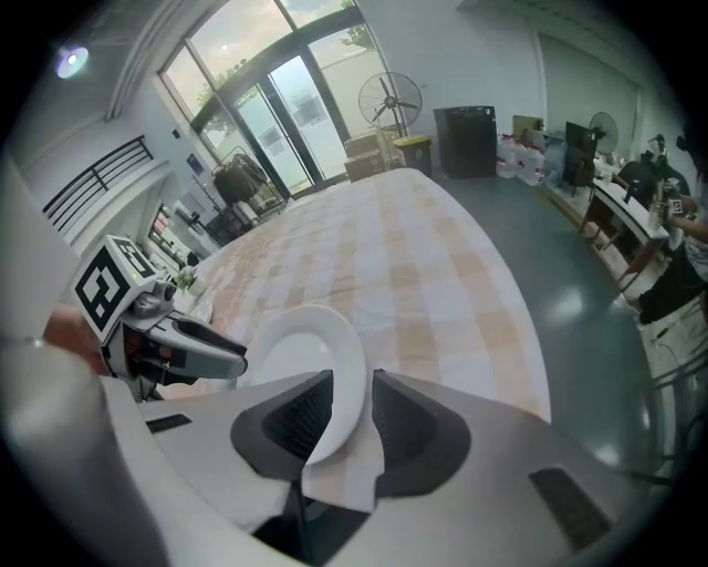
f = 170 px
**Question:** Camera distance of pixel (x=455, y=172)?
**Answer:** 1611 mm

**Question:** Which is the more faraway one, pixel (x=285, y=288) or pixel (x=419, y=403)?
**Answer:** pixel (x=285, y=288)

**Question:** What's the distance between pixel (x=455, y=172) and pixel (x=386, y=208)?
**Answer:** 2201 mm

**Question:** Estimate the distance between the camera and pixel (x=386, y=208).
**Answer:** 270 mm

**Question:** Find the depth of pixel (x=231, y=276).
**Answer:** 365 mm

**Question:** Which is closest to the camera between pixel (x=437, y=151) and pixel (x=483, y=274)?
**Answer:** pixel (x=483, y=274)

**Question:** Length of the straight line joining pixel (x=231, y=276) and pixel (x=437, y=151)?
**Answer:** 2554 mm

